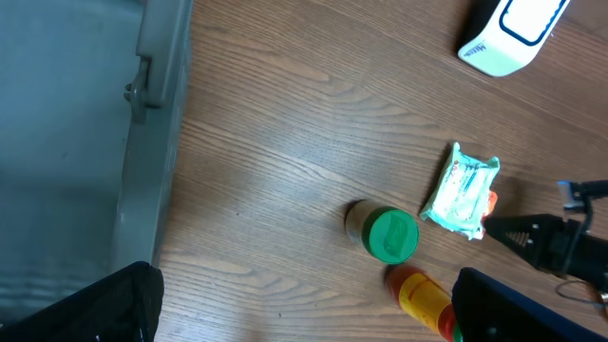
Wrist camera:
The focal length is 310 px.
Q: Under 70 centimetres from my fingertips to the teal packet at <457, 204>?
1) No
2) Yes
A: 2) Yes
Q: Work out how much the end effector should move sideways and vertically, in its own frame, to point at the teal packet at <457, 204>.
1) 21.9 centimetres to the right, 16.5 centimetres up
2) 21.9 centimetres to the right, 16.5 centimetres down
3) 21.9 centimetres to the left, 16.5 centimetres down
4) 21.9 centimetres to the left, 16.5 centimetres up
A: 2) 21.9 centimetres to the right, 16.5 centimetres down
